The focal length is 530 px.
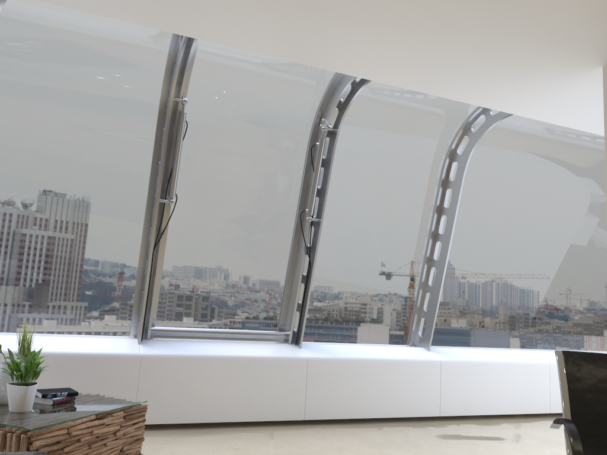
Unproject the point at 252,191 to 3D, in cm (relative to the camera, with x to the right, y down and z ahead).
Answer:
(-50, -35, 511)

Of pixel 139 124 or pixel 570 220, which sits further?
pixel 570 220

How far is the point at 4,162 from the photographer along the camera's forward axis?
4344mm

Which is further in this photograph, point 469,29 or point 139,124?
point 139,124

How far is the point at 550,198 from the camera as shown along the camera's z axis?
6.43 meters

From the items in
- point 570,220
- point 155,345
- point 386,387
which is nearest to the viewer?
point 155,345

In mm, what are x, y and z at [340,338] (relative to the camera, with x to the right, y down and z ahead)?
(404, 1213, 5738)

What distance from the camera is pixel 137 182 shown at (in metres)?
4.73

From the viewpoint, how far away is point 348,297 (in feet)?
18.6

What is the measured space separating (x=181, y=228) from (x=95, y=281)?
89cm

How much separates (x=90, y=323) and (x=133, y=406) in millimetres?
1574

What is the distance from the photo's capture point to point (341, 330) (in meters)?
5.72

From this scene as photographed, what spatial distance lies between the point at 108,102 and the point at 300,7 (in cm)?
215

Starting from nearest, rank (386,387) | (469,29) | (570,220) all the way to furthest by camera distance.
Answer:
1. (469,29)
2. (386,387)
3. (570,220)

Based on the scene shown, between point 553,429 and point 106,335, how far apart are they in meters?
4.59

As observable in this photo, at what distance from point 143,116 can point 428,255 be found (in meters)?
3.35

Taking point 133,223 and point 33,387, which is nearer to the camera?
point 33,387

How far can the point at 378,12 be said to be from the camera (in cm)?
318

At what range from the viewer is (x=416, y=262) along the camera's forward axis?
233 inches

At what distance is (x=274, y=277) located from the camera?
211 inches

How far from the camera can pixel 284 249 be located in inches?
210

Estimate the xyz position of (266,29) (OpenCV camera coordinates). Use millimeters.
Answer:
(-243, -1303, 3453)

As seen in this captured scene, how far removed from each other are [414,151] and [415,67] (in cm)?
183
